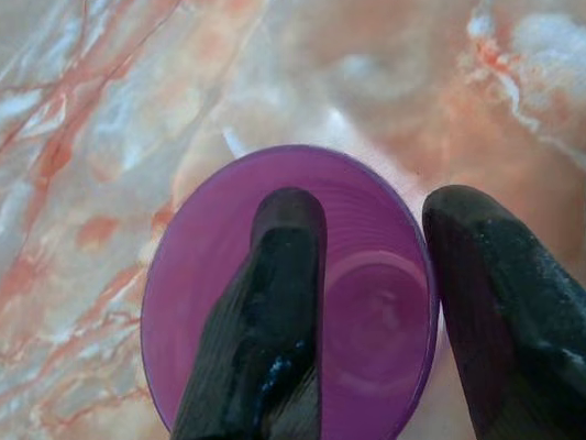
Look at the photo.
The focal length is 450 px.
**Which is more close to camera, the purple cup at pixel (x=377, y=323) or pixel (x=544, y=117)?**
purple cup at pixel (x=377, y=323)

**Which is more close to camera, pixel (x=118, y=28) or pixel (x=200, y=166)?**
pixel (x=200, y=166)

**Which is more close to camera, pixel (x=146, y=257) or pixel (x=522, y=261)?**
pixel (x=522, y=261)

**Depth of pixel (x=183, y=169) from the viewer, in inches?**
9.3

**Estimate how far from the lens pixel (x=125, y=315) is. In inches, please.**
8.5

